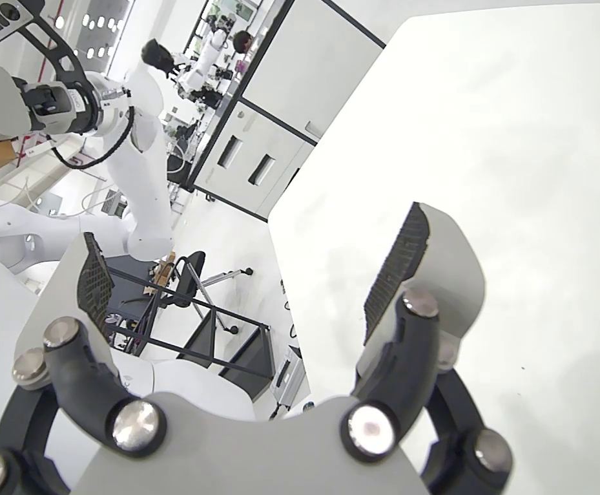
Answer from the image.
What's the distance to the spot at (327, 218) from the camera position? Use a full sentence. The spot at (327, 218) appears at a camera distance of 0.624 m.
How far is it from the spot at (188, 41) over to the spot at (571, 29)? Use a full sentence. The actual distance between the spot at (188, 41) and the spot at (571, 29) is close to 6.947 m.
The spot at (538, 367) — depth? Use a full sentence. The distance from the camera to the spot at (538, 367) comes out to 0.275 m.
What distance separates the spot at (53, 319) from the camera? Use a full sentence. Relative to the camera, the spot at (53, 319) sits at a depth of 0.077 m.
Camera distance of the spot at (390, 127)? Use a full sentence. In camera coordinates, the spot at (390, 127) has a depth of 0.568 m.
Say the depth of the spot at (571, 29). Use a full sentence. The estimated depth of the spot at (571, 29) from the camera is 0.342 m.
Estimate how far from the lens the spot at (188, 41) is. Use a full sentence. The distance from the camera to the spot at (188, 41) is 5.542 m.
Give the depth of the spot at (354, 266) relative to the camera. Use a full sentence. The z-distance from the camera to the spot at (354, 266) is 0.510 m.
